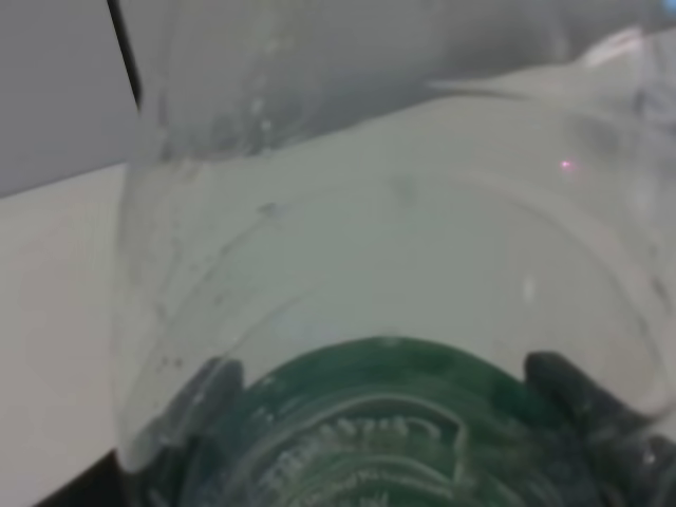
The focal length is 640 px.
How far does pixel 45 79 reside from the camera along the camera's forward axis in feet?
0.940

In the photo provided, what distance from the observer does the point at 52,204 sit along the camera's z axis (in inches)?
11.16

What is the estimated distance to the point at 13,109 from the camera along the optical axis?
0.285 metres

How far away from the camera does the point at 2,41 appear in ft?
0.880

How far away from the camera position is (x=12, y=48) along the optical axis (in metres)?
0.271

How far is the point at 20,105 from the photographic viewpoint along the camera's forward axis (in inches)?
11.28
